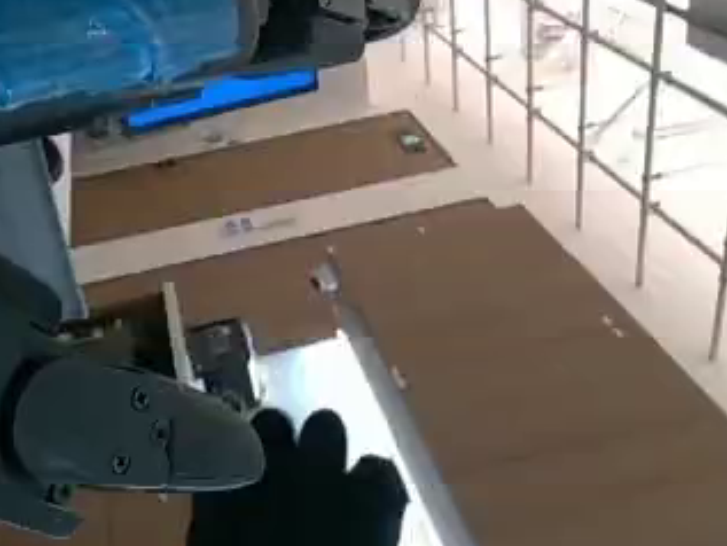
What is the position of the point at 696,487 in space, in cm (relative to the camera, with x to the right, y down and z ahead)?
(97.0, 63.1, 275.9)

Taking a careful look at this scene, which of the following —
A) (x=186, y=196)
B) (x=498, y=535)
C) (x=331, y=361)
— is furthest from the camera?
(x=186, y=196)

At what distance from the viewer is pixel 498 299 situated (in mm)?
3557

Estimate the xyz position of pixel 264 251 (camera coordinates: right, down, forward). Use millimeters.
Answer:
(-451, -98, 4051)

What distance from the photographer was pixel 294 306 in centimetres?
372.3

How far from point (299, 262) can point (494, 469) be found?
1479mm

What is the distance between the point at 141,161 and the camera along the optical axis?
15.757 ft

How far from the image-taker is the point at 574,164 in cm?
441.6

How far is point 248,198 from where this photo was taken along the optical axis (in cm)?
448.8

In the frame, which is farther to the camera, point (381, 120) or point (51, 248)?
point (381, 120)

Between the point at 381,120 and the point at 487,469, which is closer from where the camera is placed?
the point at 487,469

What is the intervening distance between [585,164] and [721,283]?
0.971 metres

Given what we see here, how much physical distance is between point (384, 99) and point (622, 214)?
1758mm

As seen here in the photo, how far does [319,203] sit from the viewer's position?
4.426 m

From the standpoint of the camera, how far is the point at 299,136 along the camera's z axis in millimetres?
5078

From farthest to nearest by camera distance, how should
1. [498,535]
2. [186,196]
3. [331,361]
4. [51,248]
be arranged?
1. [186,196]
2. [331,361]
3. [498,535]
4. [51,248]

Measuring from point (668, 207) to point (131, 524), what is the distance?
8.401 feet

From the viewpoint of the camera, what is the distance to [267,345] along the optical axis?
3520 millimetres

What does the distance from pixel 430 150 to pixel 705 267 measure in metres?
1.603

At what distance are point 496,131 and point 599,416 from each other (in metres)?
2.308

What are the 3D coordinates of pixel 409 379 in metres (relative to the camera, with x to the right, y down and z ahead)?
(0.154, 0.374, 3.194)

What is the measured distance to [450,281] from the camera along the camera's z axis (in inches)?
144.58

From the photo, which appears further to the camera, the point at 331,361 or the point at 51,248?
the point at 331,361
